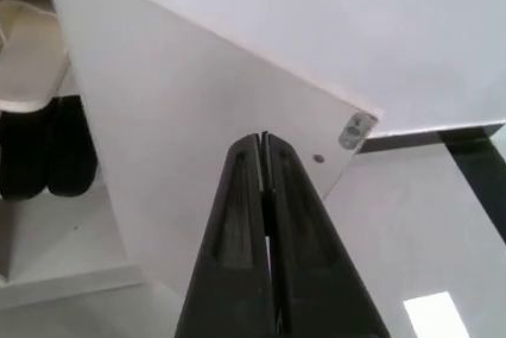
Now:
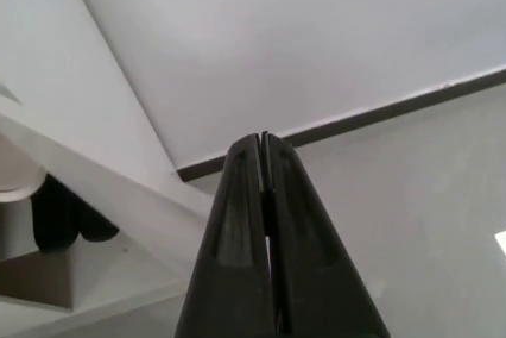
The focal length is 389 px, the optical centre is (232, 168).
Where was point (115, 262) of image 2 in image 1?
[62, 235]
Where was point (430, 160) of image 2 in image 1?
[365, 195]
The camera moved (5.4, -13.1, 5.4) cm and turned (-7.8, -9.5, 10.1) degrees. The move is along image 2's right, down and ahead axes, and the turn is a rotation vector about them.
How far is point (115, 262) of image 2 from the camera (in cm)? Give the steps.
In image 1: (62, 235)
Lens distortion: small
Without the rotation = (62, 235) rotated by (7.8, 9.5, -10.1) degrees = (145, 201)
Shift in y = 201 - 262 = -61 px
Pixels from centre = 201 - 168 = 33 px
Depth = (focal length * move down - pixels from centre * move ahead) / shift = (389 * (-13.1) - 33 * 5.4) / (-61) = (-5095.9 - 178.2) / (-61) = -5274.1 / (-61) = 86.5 cm
